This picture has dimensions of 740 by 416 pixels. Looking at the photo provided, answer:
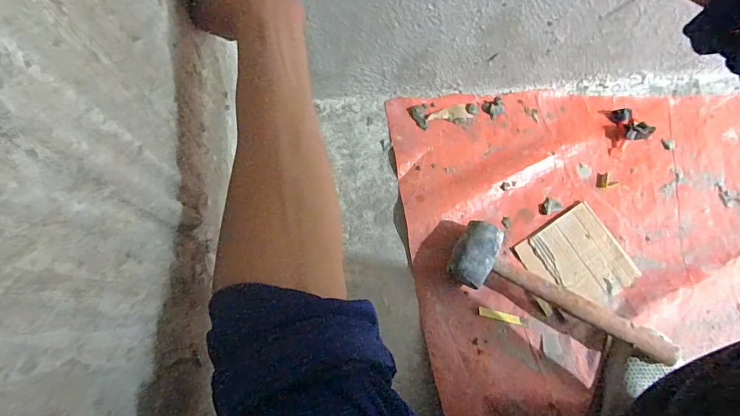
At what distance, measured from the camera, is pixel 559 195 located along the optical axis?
710 millimetres

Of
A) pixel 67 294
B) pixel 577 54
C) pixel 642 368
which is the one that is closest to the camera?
pixel 67 294

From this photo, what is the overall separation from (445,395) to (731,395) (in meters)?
0.328

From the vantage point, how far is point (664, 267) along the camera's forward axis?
2.250 ft

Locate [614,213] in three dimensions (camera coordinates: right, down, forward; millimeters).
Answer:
(411, 9, 708)

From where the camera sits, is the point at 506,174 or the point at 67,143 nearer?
the point at 67,143

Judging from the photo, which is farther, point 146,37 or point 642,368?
point 642,368

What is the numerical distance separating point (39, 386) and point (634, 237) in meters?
0.784

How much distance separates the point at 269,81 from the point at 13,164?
180 millimetres

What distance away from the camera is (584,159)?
729 mm

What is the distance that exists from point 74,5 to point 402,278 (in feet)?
1.813

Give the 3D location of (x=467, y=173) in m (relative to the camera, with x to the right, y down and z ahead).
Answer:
(0.166, -0.058, 0.714)

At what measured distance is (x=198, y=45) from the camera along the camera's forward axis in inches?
15.00

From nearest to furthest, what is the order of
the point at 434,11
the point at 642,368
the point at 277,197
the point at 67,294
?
the point at 67,294, the point at 277,197, the point at 434,11, the point at 642,368

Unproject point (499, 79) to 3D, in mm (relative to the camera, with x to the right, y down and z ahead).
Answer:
(221, -220, 717)

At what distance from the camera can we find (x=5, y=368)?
0.436 ft

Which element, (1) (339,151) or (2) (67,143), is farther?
(1) (339,151)

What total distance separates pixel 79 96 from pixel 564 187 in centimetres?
70.0

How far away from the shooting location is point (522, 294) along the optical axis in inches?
26.09

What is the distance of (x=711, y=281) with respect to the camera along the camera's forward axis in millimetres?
671

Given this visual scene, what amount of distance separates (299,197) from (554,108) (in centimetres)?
63.9

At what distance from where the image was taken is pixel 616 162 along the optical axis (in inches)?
28.93

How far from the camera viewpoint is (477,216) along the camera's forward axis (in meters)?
0.698
